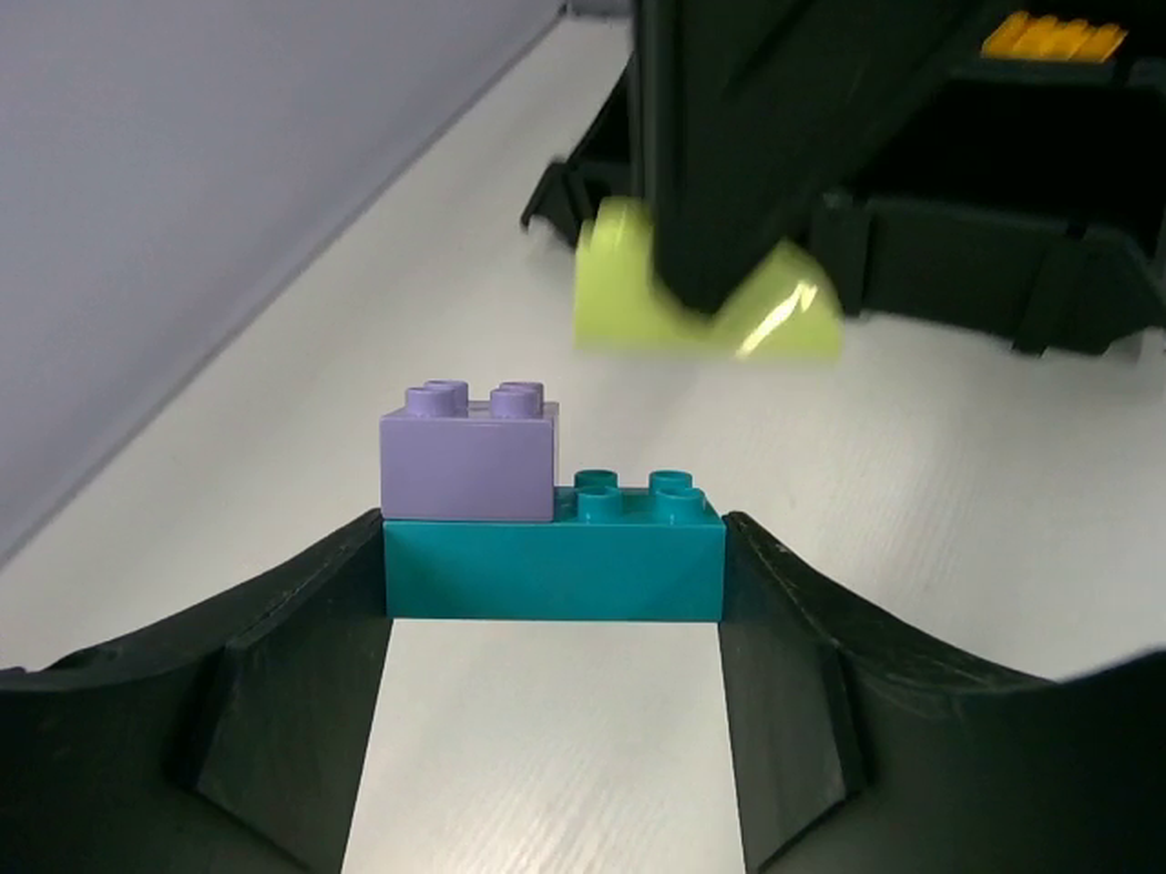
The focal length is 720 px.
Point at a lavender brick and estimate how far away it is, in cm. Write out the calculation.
Pixel: (463, 459)
Endpoints: (381, 449), (556, 452)
Span in the image = sqrt((556 - 381)^2 + (452 - 449)^2) = 175 px
Real span: about 3.1 cm
Distance from the camera = focal length * real span / span in the image = 720 * 3.1 / 175 = 12.8 cm
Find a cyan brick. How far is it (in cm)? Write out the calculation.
Pixel: (625, 554)
Endpoints: (385, 547), (724, 547)
Span in the image = 724 - 385 = 339 px
Real span: about 6.2 cm
Distance from the camera = focal length * real span / span in the image = 720 * 6.2 / 339 = 13.2 cm
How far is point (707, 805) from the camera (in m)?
0.279
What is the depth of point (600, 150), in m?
0.478
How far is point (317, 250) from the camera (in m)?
0.561
